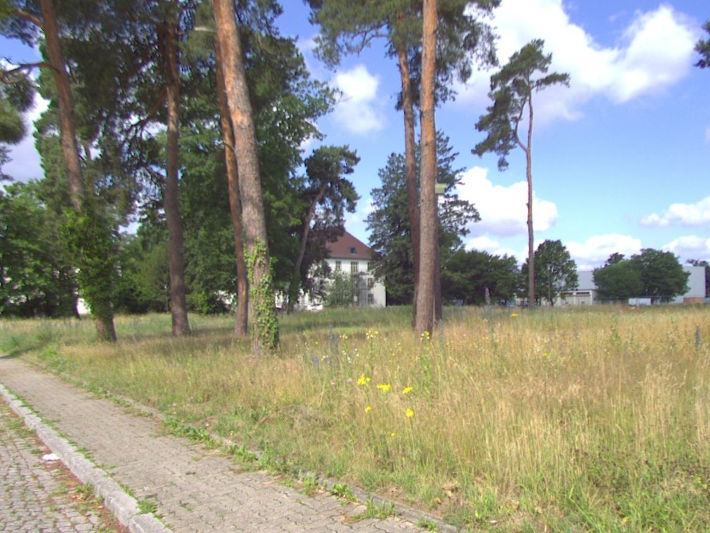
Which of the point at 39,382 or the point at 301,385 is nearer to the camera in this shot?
the point at 301,385

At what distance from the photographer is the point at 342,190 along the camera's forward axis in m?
68.3

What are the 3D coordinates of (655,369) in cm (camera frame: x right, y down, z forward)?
(329, 109, 640)

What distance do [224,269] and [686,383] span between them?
5273 centimetres

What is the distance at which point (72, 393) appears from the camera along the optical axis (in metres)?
11.0

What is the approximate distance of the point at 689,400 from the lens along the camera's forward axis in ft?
16.6

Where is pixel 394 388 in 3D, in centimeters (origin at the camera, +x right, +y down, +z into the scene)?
(50, 147, 739)

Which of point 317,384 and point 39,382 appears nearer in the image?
point 317,384

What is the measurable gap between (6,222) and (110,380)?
196 feet

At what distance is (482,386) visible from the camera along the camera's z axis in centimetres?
634

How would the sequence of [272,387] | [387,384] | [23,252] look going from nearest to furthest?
[387,384]
[272,387]
[23,252]

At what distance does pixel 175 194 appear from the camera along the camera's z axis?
26685mm

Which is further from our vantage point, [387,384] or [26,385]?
[26,385]

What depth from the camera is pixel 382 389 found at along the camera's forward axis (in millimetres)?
7512

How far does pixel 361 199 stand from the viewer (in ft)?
228

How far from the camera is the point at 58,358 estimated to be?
17.1 metres

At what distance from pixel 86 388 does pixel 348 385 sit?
6764 millimetres

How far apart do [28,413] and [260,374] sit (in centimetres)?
332

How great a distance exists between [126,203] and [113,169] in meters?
1.75

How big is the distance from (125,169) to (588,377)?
82.1ft

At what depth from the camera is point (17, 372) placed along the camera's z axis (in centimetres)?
1589

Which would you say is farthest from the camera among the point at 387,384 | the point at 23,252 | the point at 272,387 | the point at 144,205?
the point at 23,252

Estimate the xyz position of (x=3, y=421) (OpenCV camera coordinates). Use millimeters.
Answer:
(-5096, 2192, 8936)
